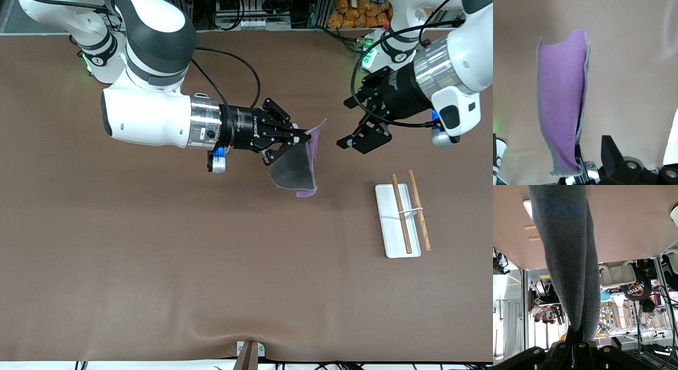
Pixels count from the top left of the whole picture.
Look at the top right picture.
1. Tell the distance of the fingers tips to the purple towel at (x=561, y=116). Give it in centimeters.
4.7
